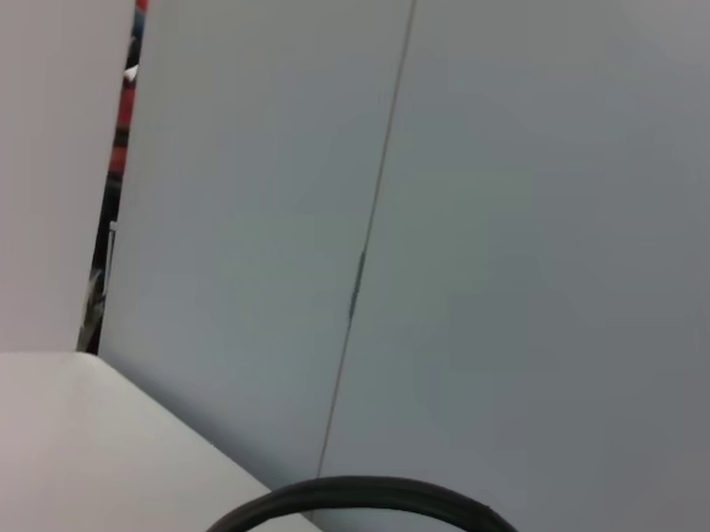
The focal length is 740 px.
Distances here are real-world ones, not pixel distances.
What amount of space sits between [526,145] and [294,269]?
233 mm

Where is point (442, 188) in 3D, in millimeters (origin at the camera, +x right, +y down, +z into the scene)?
(59, -53, 502)

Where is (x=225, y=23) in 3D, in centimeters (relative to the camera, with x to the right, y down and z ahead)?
(-11.9, -22.2, 69.2)

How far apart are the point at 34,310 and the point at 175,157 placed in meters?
0.22

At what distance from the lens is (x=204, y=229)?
0.71m

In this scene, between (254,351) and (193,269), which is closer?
(254,351)

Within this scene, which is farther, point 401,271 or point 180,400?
point 180,400

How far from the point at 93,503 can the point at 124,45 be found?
1.515 feet

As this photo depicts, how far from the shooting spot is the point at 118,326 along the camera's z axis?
82.4 cm

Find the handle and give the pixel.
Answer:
(358, 494)

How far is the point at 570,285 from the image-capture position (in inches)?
16.88

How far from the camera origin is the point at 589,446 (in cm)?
41.6

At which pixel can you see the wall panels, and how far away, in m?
(469, 223), 0.484 m

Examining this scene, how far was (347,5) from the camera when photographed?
576 mm

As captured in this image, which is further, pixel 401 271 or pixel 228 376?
pixel 228 376

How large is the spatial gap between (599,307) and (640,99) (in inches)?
4.55

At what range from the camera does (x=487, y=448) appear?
467 millimetres

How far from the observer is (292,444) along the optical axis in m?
0.60

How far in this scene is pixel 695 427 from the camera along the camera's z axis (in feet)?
1.23
